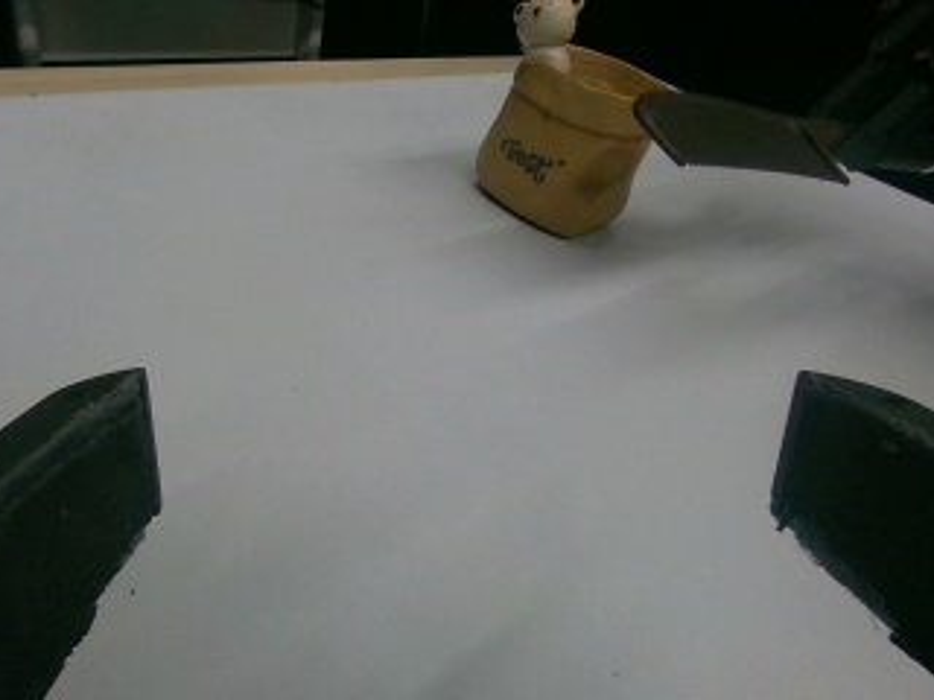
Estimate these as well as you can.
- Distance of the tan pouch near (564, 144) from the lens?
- Approximately 0.307m.
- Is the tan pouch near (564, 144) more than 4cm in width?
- yes
